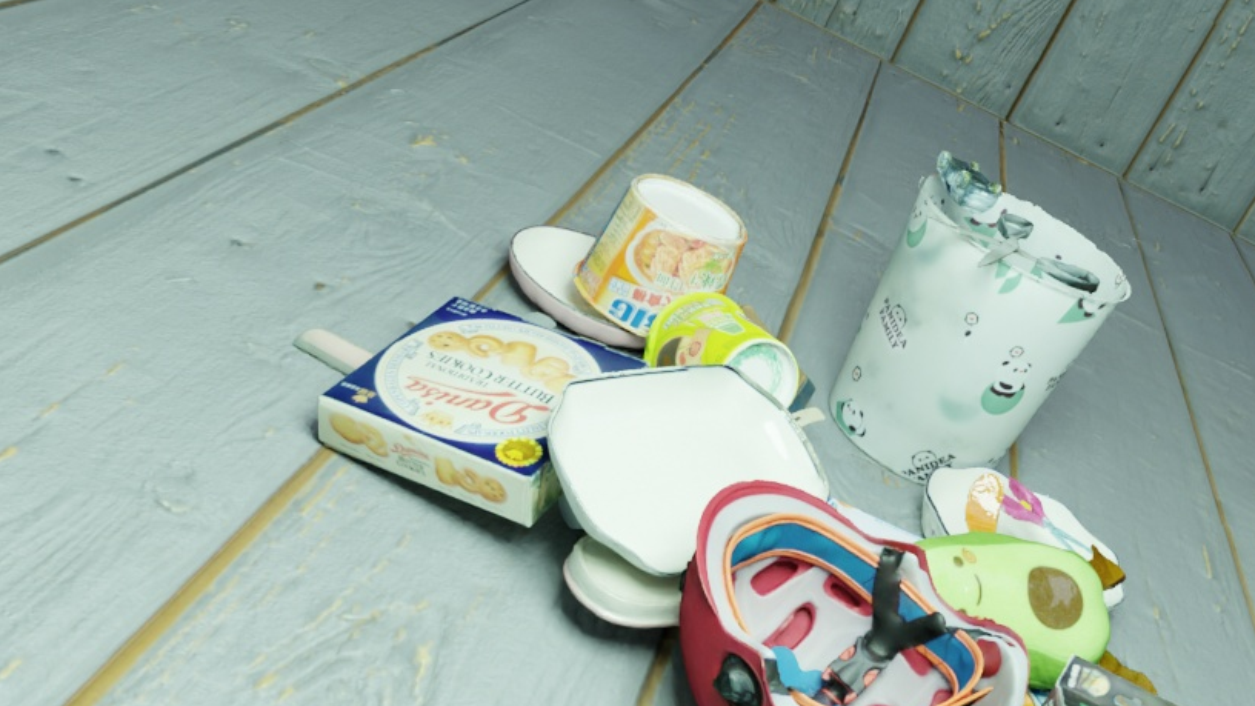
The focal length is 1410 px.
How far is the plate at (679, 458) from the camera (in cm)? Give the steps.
Endpoints: (575, 521), (789, 412)
Physical span ~ 17.6 cm
Span in pixels = sqrt((789 - 575)**2 + (521 - 412)**2) = 240 px
Distance from the camera = focal length * physical span / span in pixels = 1410 * 17.6 / 240 = 103.4 cm
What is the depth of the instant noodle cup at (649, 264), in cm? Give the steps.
Endpoints: (705, 191), (621, 328)
Physical span ~ 15.3 cm
Span in pixels = sqrt((705 - 621)**2 + (328 - 191)**2) = 161 px
Distance from the camera = focal length * physical span / span in pixels = 1410 * 15.3 / 161 = 134.0 cm
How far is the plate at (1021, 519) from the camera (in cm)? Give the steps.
Endpoints: (923, 492), (1124, 571)
Physical span ~ 20.0 cm
Span in pixels = sqrt((1124 - 923)**2 + (571 - 492)**2) = 216 px
Distance from the camera = focal length * physical span / span in pixels = 1410 * 20.0 / 216 = 130.6 cm
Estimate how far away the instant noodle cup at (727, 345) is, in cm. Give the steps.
Endpoints: (646, 337), (811, 388)
Physical span ~ 15.3 cm
Span in pixels = sqrt((811 - 646)**2 + (388 - 337)**2) = 173 px
Distance from the camera = focal length * physical span / span in pixels = 1410 * 15.3 / 173 = 124.7 cm
